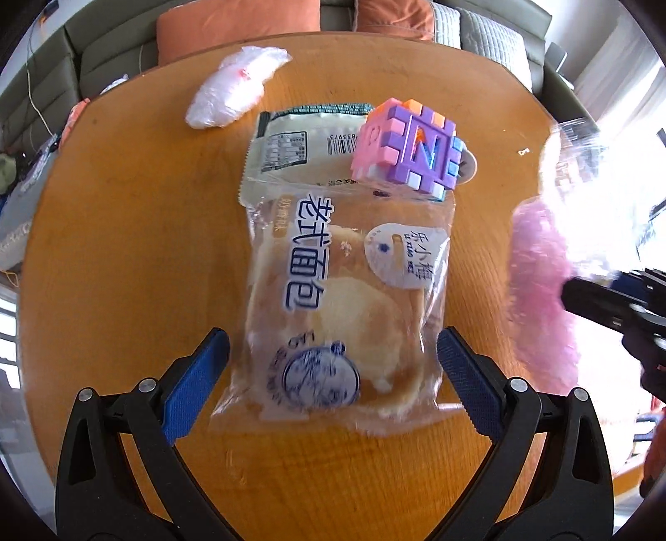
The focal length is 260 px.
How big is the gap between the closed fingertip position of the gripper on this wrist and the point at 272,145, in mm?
110

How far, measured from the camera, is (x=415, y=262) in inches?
3.80

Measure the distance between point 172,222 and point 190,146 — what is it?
0.221ft

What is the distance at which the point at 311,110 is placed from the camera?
135mm

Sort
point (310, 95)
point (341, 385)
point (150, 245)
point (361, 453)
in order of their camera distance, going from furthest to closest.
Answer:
point (310, 95) > point (150, 245) > point (361, 453) > point (341, 385)

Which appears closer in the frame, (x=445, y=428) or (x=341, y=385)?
(x=341, y=385)

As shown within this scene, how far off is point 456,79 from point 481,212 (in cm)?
20.8

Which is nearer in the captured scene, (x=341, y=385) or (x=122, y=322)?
(x=341, y=385)

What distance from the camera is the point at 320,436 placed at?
0.356 ft

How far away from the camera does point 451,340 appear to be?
0.093 meters

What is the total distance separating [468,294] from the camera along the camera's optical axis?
140 mm

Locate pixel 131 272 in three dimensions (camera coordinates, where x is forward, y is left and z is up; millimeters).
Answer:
(125, 129, -3)

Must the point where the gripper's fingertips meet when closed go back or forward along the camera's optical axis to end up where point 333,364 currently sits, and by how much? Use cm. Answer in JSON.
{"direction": "back", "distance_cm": 4.6}

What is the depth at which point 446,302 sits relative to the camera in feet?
0.452

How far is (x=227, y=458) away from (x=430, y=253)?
144 mm

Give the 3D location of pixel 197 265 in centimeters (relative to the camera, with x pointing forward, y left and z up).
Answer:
(13.1, 7.8, 0.1)

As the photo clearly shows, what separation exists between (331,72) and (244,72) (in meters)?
0.100

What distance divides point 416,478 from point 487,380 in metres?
0.089

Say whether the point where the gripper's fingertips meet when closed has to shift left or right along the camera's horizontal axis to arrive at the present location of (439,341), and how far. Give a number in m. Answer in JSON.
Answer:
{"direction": "right", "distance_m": 0.046}

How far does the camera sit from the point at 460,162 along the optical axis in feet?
0.481

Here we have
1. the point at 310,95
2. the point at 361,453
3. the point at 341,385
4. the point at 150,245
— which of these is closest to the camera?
the point at 341,385

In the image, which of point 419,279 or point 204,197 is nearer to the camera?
point 419,279

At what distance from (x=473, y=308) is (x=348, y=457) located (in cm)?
11.2

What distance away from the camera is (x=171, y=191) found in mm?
145

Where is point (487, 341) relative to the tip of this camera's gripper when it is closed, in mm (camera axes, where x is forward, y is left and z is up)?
(1, -94, -10)

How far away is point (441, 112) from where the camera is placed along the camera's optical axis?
0.637 ft

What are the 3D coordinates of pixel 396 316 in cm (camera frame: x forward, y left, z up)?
(9.0, -2.3, -1.8)
